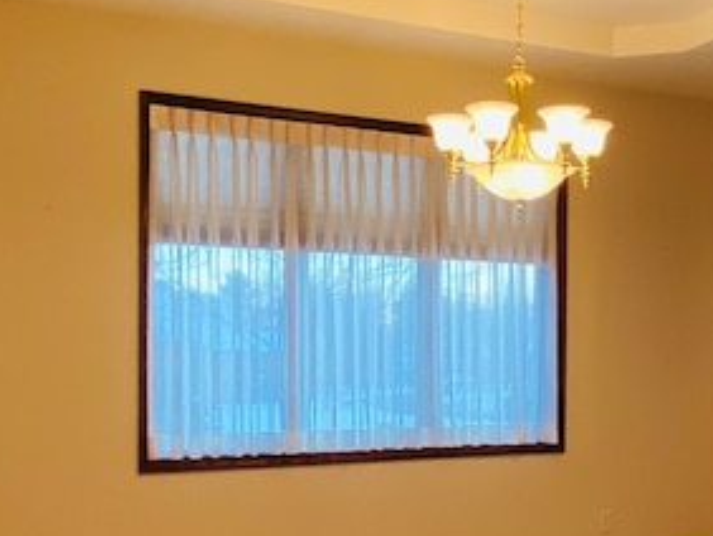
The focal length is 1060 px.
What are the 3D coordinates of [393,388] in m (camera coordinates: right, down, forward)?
(0.17, 0.57, 4.98)

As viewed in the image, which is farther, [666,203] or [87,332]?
[666,203]

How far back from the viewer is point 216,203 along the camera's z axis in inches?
187

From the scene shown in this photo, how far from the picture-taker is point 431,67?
5170 millimetres

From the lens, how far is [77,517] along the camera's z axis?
14.7ft

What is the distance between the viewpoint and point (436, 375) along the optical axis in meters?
5.06

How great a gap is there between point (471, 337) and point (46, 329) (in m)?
1.90

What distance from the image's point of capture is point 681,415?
554 cm

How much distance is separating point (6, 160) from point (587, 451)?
3007 mm

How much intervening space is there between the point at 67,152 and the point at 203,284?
29.5 inches

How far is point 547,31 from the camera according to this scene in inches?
194

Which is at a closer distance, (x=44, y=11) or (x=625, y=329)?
(x=44, y=11)

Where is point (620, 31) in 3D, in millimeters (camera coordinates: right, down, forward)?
(1252, -1115, 5014)

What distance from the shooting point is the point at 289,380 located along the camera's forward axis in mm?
4803

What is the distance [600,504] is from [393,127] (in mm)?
2179

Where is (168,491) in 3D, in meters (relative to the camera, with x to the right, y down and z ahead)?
(-0.79, 0.96, 4.60)

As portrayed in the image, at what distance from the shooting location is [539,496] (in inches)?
205

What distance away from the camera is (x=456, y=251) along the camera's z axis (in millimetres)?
5136

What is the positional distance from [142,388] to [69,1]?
5.18 feet

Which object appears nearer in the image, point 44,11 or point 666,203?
point 44,11

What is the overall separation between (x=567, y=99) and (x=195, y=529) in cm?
276
